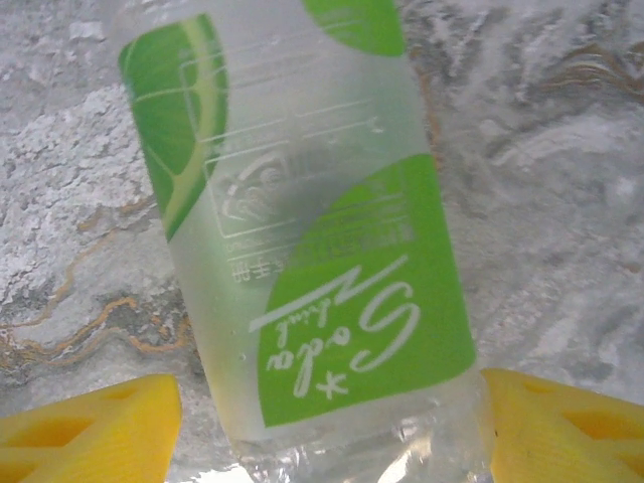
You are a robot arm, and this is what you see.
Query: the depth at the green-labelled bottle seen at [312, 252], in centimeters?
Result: around 6.9 centimeters
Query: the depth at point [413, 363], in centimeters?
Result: around 7.0 centimeters
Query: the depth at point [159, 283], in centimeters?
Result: around 12.4 centimeters
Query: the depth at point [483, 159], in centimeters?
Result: around 12.5 centimeters
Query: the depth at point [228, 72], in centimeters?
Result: around 6.9 centimeters
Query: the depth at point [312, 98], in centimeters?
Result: around 6.8 centimeters
